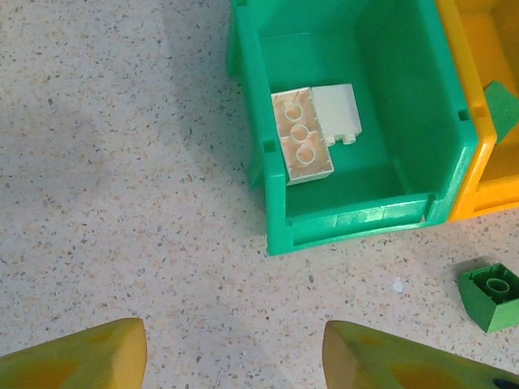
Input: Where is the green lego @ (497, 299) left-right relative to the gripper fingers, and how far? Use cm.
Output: 17.6 cm right.
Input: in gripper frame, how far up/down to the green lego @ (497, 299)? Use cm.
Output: 9.4 cm down.
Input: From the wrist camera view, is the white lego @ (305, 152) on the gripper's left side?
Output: No.
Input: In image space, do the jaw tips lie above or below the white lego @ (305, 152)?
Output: Below.
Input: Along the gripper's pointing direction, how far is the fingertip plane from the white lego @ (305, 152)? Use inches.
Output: 6.9 in.
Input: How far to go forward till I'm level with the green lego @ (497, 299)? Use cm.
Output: 12.4 cm.
